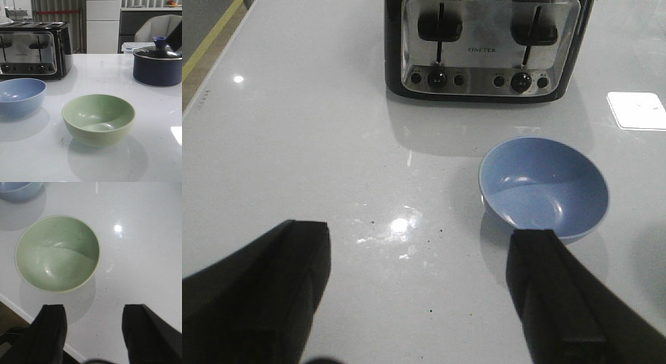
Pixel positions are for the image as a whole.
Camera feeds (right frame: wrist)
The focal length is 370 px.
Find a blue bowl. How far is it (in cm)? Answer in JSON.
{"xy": [544, 187], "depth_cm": 44.3}
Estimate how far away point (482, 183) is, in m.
0.386
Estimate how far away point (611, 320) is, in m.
0.074
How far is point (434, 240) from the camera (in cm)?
40.6
